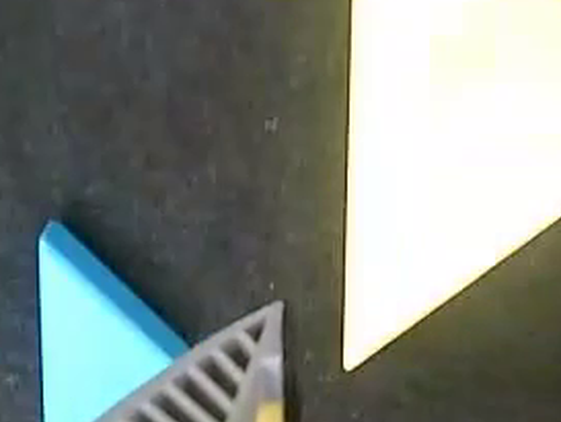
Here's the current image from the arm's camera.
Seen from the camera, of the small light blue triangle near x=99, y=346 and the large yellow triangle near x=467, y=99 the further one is the small light blue triangle.
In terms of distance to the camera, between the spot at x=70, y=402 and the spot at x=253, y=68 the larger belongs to the spot at x=70, y=402.
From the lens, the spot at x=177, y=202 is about 0.146 m away.
